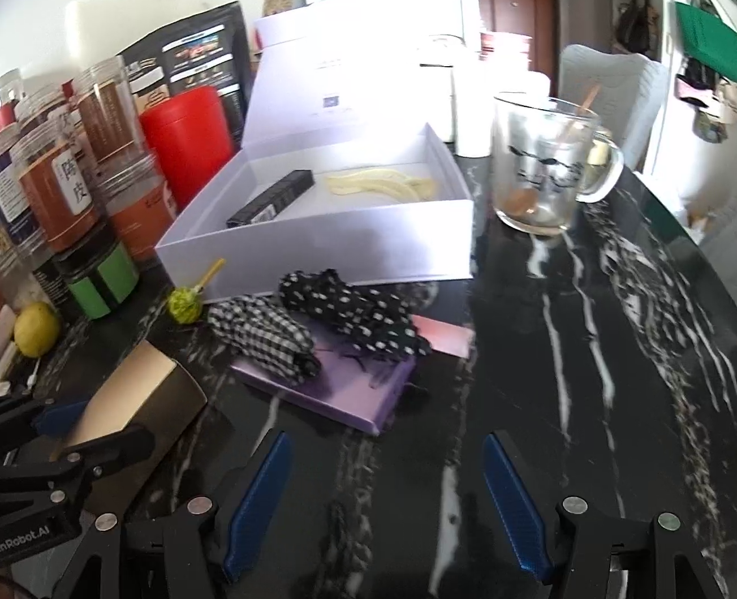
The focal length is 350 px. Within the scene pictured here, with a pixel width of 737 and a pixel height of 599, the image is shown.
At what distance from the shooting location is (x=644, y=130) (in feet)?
1.36

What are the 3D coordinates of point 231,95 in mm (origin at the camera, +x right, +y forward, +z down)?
(-190, 395, -286)

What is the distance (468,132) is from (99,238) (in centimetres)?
42.4

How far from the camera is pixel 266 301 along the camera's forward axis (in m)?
0.19

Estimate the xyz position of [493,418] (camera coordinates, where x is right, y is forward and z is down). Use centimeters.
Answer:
(6.1, 15.6, 5.7)

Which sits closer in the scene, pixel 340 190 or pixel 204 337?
pixel 204 337

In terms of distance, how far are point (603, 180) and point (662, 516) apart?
0.29 m

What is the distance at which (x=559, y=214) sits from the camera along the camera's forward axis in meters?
0.25

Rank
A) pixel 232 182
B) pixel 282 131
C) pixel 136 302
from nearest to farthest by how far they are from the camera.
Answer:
pixel 136 302 → pixel 232 182 → pixel 282 131

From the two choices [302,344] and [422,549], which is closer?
[422,549]

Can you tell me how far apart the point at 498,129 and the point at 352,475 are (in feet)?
0.84

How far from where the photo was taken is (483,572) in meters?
0.10

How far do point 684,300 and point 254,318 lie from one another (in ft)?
1.02

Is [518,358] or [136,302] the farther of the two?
[136,302]

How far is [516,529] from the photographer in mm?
71

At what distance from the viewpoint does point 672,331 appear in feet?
0.57

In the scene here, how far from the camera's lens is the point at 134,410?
14.0 cm

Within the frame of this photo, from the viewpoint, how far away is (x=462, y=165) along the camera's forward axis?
39.4cm

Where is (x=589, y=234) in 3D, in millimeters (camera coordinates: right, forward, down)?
(196, 264, -64)

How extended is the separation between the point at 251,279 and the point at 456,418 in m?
0.17

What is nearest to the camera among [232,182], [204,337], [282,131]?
[204,337]

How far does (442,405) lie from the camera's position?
0.542 feet

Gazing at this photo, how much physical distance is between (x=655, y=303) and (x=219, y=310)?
0.30 meters
